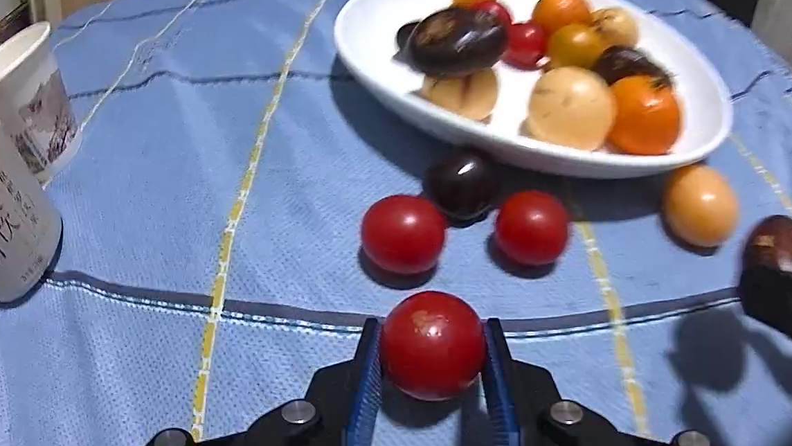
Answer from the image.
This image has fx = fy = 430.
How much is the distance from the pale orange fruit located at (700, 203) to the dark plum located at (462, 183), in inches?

4.4 in

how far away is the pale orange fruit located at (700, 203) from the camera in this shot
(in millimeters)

169 mm

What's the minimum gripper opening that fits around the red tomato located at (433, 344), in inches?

1.1 in

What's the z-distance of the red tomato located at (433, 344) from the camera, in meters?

0.104 m

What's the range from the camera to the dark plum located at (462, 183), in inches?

6.8 in

